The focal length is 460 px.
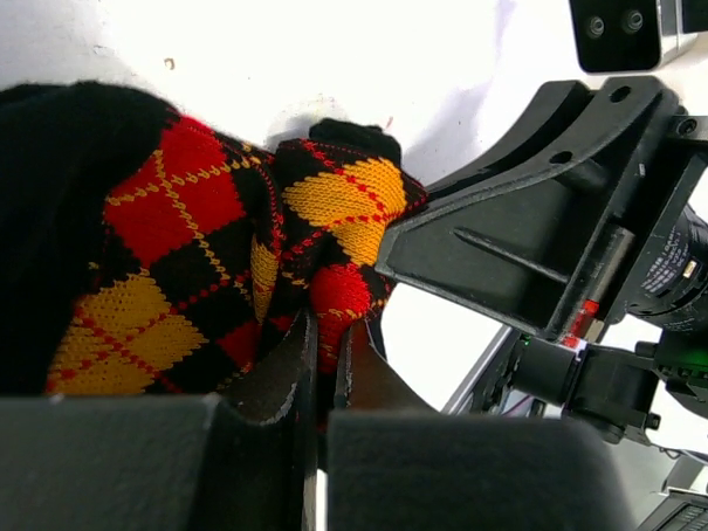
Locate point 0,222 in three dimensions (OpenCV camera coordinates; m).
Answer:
(-0.065, -0.008, 0.083)

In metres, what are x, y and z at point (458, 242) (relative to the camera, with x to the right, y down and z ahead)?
(0.036, -0.008, 0.159)

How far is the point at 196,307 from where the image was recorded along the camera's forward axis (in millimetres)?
127

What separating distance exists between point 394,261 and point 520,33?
0.704ft

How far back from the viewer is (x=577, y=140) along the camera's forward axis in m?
0.163

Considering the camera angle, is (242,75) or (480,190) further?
(480,190)

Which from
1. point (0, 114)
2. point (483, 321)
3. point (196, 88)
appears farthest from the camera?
point (483, 321)

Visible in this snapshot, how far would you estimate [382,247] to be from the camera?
14.7 centimetres

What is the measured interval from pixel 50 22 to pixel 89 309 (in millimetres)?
59

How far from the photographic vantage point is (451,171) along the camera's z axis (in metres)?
0.257

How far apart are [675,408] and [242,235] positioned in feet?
1.417

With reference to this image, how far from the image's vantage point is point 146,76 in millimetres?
104

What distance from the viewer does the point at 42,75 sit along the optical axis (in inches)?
3.43

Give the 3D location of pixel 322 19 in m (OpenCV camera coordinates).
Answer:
(-0.010, -0.078, 0.143)

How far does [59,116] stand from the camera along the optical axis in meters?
0.087

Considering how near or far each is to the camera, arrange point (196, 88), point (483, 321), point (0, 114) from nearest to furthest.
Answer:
point (0, 114) → point (196, 88) → point (483, 321)

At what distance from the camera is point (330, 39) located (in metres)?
0.149

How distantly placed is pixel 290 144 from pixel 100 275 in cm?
6.4

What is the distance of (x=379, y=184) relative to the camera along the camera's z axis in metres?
0.136

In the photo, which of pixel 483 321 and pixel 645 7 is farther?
pixel 483 321

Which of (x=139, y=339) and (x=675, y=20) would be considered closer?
(x=139, y=339)

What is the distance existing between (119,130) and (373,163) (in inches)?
2.68

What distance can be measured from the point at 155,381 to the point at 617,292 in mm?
157
